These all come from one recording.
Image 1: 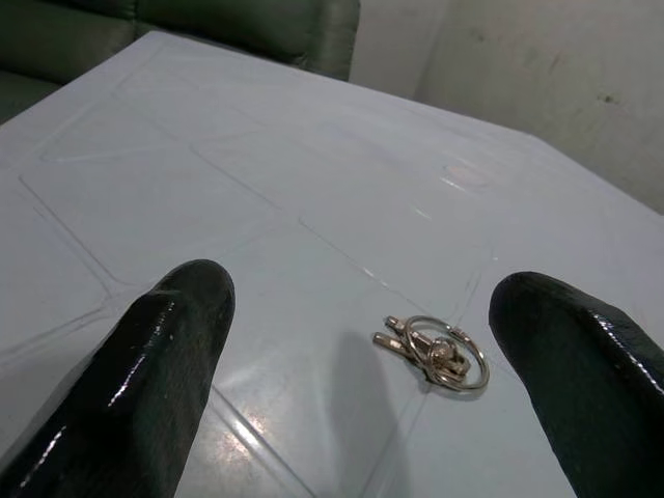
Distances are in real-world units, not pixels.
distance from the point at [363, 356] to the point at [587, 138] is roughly 96.6 cm
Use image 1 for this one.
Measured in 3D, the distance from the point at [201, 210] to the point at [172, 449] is 17.0 cm.
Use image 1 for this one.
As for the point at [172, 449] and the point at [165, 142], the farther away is the point at [165, 142].
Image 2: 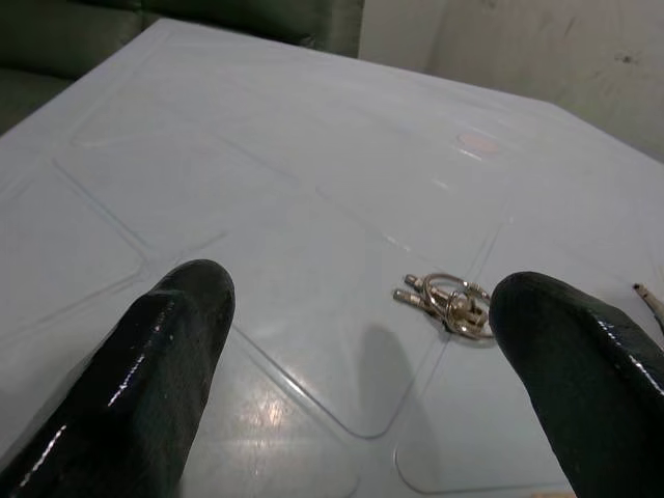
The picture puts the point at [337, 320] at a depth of 16.2 cm.
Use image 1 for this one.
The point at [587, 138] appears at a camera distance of 91.8 cm.
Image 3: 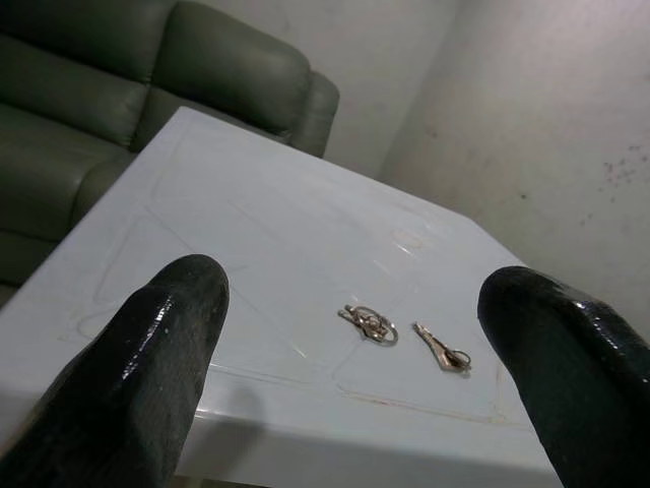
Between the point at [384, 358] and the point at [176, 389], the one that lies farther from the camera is the point at [384, 358].
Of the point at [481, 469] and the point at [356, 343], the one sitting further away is the point at [356, 343].
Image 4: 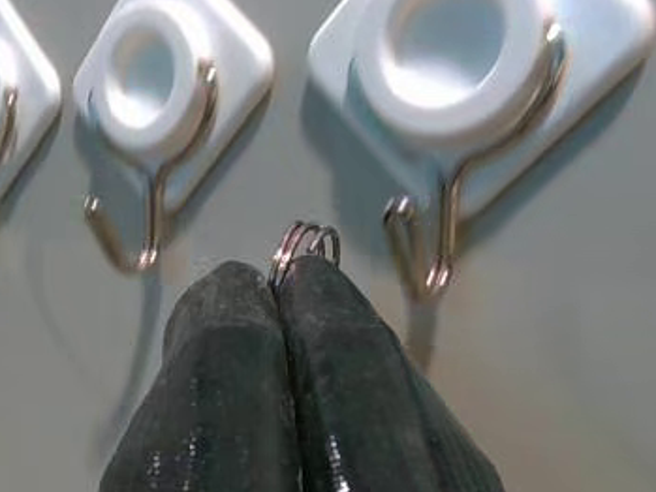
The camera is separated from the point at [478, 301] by 12.1 cm.
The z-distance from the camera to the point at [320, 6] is 13.3 cm.
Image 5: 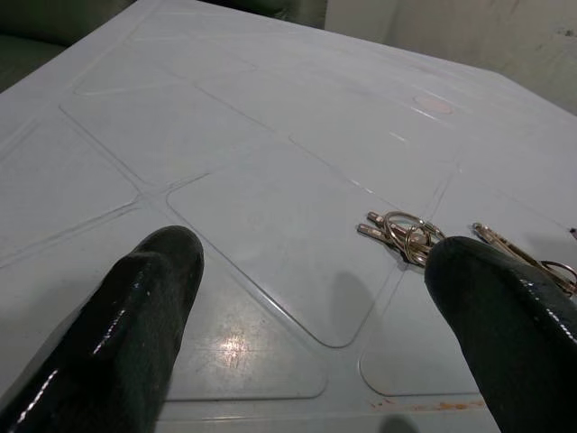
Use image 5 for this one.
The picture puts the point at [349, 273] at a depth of 15.2 cm.
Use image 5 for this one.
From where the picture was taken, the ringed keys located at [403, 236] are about 17.9 cm away.
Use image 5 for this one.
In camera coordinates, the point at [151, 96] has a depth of 25.1 cm.
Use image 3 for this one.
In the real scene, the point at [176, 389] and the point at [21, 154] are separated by 112.9 cm, point to point.
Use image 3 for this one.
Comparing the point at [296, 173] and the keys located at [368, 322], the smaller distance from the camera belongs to the keys located at [368, 322].
